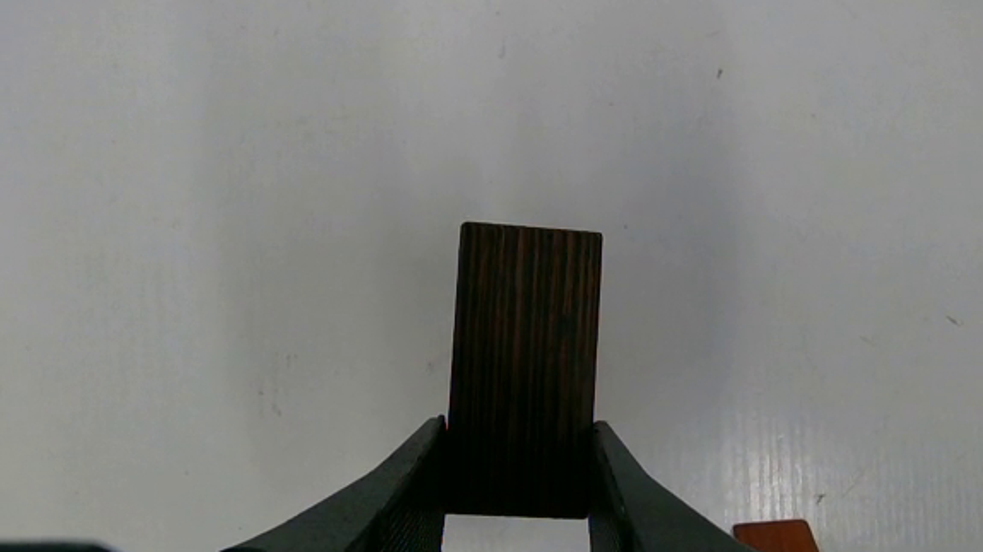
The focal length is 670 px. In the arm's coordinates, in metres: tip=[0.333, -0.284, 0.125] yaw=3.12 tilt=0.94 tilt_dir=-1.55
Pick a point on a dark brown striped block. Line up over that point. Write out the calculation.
Dark brown striped block: at (522, 393)
Going straight down, the gripper lands at: (518, 435)
Offset right in the image ≈ 0.003 m
Offset up in the image ≈ 0.009 m
Image right, in the arm's axes = (cos(yaw), sin(yaw)) = (cos(3.12), sin(3.12)) = (-1.000, 0.022)
Image up, in the arm's axes = (-sin(yaw), cos(yaw)) = (-0.022, -1.000)
Move = offset right × image right + offset up × image up = 0.003 × (-1.000, 0.022) + 0.009 × (-0.022, -1.000) = (-0.003, -0.009) m
Target = tip + move = (0.333, -0.284) + (-0.003, -0.009) = (0.330, -0.293) m
Length of the move = √((-0.003)² + (-0.009)²) = 0.009 m
Lined up before the move (within 0.02 m)? 0.009 < 0.02, so yes
